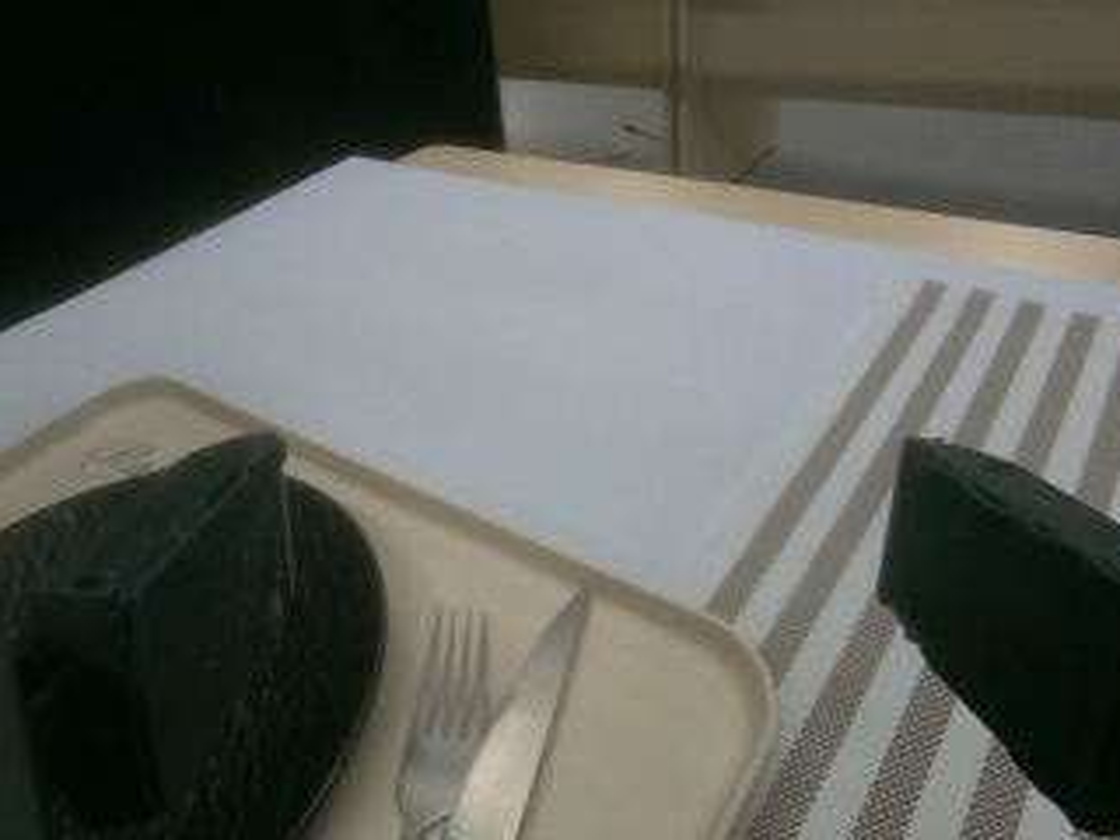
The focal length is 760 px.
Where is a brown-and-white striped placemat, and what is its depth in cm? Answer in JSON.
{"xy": [1111, 400], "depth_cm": 32.1}
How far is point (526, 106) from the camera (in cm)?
248.4
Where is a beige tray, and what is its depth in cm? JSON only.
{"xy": [659, 740], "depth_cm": 22.8}
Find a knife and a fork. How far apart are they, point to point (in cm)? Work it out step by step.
Knife: at (505, 778), depth: about 22.3 cm
Fork: at (446, 736), depth: about 23.8 cm
Gap in the image plane: about 2.0 cm
Depth gap = 23.8 - 22.3 = 1.5 cm
Distance = sqrt(gap in the image plane^2 + depth gap^2) = sqrt(2.0^2 + 1.5^2) = 2.5 cm
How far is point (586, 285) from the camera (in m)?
0.46
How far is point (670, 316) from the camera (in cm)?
41.9
